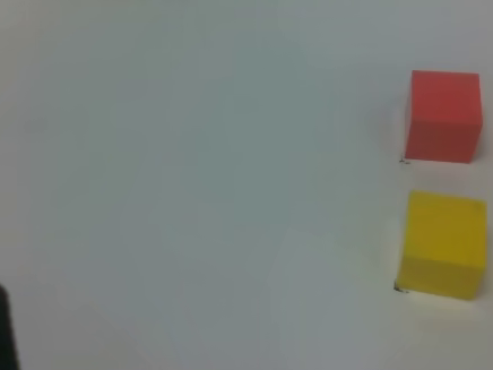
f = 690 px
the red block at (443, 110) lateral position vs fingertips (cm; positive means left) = -12.8
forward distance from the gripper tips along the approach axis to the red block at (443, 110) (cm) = 27.8
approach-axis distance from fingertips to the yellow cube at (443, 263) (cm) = 19.5
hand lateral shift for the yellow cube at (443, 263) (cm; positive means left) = -10.8
